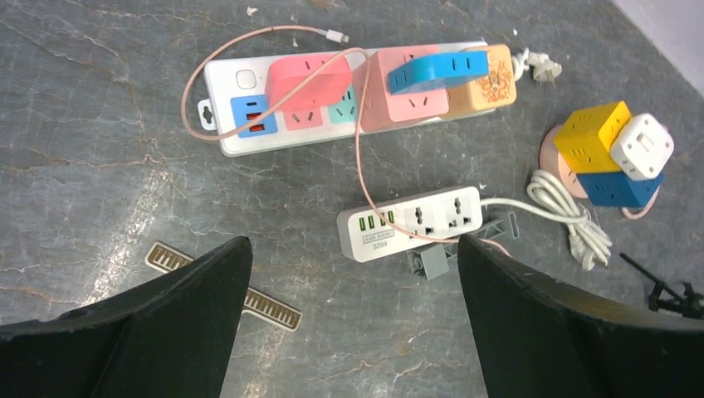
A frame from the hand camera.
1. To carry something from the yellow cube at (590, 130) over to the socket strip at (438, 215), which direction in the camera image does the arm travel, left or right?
left
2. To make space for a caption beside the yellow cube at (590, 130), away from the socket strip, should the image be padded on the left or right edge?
right
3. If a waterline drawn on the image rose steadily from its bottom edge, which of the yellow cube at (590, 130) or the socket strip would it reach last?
the yellow cube
